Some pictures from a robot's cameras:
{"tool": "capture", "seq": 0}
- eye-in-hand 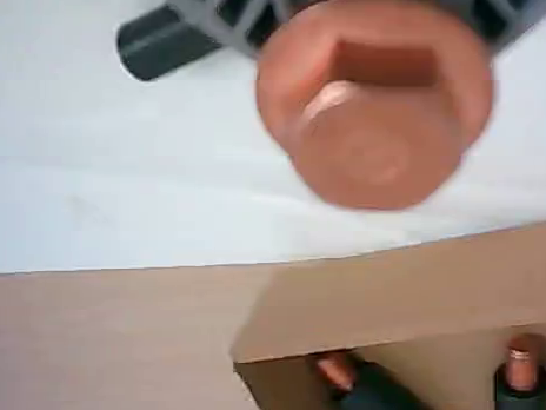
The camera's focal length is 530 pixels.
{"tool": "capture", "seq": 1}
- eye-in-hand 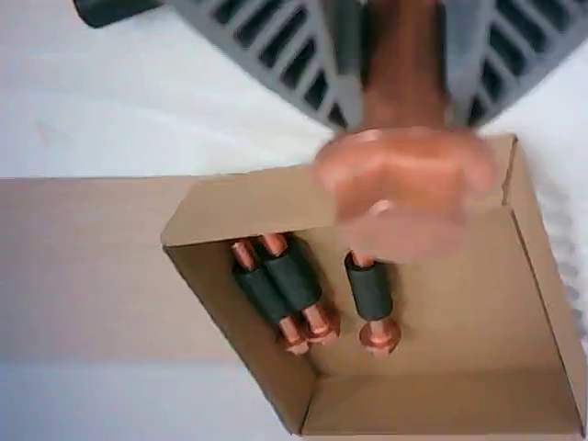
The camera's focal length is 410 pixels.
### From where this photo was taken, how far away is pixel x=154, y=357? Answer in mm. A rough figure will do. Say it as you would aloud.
three hundred forty-two millimetres

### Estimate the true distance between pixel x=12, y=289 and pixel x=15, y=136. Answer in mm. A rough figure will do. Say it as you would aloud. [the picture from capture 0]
eighty millimetres

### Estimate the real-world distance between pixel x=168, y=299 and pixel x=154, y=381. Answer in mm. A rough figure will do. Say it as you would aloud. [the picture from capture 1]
seventy-five millimetres

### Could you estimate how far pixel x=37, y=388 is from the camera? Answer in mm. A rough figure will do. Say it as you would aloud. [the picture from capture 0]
two hundred forty-six millimetres

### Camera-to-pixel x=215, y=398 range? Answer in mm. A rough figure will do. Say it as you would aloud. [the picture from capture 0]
two hundred sixty-seven millimetres

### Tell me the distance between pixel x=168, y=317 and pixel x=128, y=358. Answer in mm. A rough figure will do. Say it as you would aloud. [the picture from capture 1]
fifty-three millimetres

